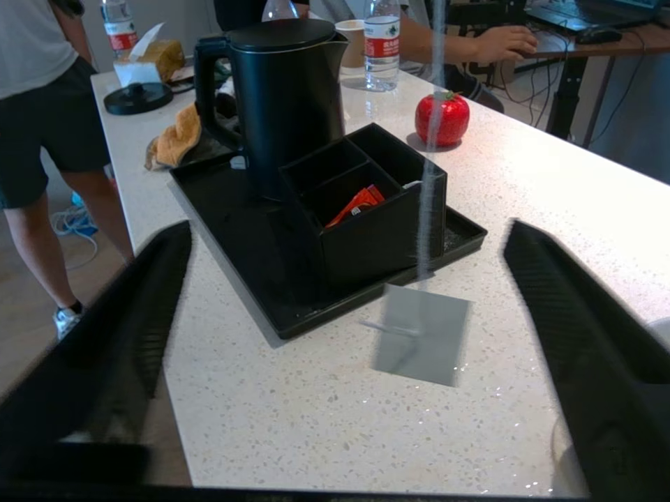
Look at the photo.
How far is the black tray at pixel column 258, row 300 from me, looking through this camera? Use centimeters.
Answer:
42.3 cm
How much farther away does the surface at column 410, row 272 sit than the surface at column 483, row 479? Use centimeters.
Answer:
14.5 cm
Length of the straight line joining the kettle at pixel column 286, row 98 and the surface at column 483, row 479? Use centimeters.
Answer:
40.2 cm
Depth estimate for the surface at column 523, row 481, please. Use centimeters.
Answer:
28.6 cm
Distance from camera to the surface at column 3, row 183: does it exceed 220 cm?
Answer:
no
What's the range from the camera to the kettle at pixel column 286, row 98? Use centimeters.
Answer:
49.3 cm
